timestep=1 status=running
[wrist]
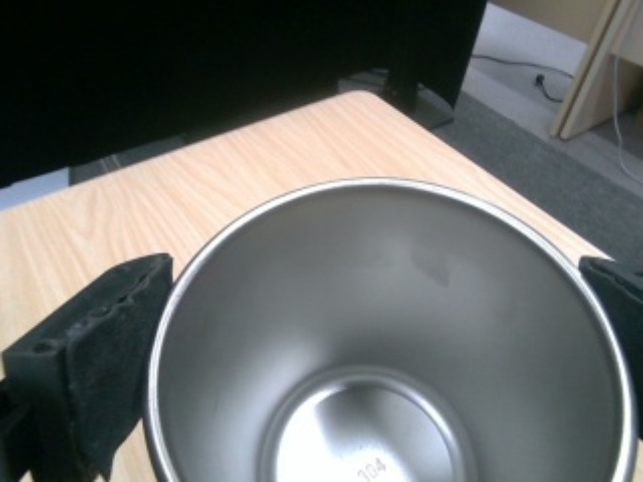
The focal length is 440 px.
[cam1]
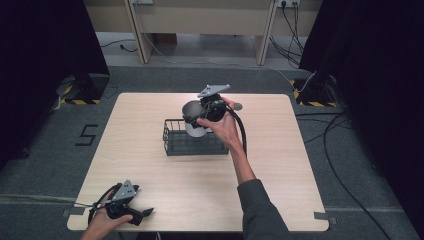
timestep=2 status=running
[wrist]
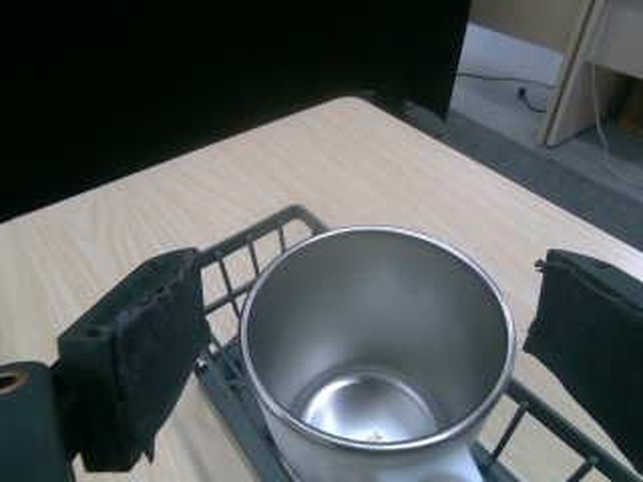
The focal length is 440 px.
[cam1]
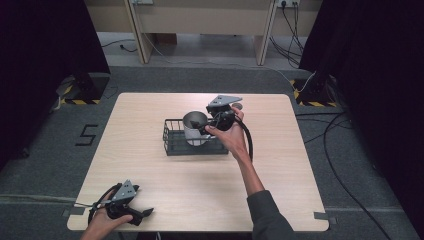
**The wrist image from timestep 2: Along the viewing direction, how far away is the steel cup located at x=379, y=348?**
0.206 metres

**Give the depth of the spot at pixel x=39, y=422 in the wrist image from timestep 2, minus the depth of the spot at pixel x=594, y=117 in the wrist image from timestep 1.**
-1.509 metres

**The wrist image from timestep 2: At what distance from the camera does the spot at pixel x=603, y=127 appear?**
1.709 metres

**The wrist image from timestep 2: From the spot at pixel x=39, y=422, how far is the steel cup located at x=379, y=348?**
0.168 metres

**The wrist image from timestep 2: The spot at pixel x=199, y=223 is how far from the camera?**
0.405 metres

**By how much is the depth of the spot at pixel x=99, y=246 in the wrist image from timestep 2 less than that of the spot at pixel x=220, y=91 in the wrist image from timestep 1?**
0.544 metres

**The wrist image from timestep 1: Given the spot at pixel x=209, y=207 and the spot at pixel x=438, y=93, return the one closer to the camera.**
the spot at pixel x=209, y=207

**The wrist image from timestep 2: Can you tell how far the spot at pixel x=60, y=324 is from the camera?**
0.328 metres

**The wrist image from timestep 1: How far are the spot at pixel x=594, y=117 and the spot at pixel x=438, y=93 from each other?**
0.577 metres

